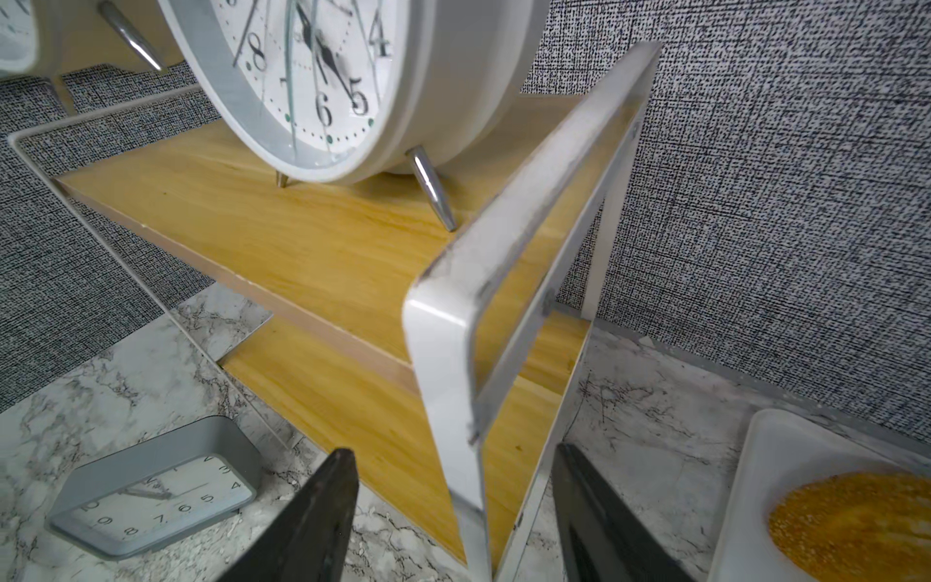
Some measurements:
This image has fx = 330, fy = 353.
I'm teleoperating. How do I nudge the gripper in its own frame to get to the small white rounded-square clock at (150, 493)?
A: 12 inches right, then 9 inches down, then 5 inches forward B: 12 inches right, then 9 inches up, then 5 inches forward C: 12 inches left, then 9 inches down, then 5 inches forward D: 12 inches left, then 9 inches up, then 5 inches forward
C

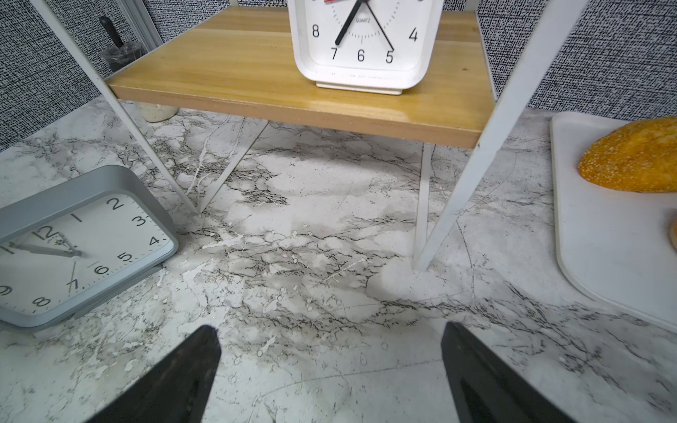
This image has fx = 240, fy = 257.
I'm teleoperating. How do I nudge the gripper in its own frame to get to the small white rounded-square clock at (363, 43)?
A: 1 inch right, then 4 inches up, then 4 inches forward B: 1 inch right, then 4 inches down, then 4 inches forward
A

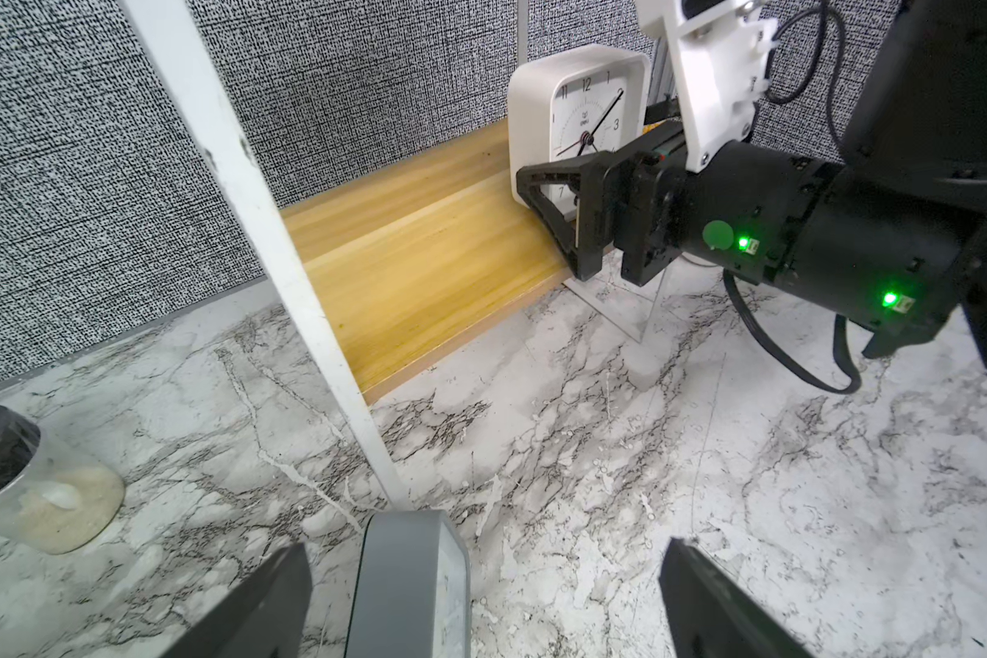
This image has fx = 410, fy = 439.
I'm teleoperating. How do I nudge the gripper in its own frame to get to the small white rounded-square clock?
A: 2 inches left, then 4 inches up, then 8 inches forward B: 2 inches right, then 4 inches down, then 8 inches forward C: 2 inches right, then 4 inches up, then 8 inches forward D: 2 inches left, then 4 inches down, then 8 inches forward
C

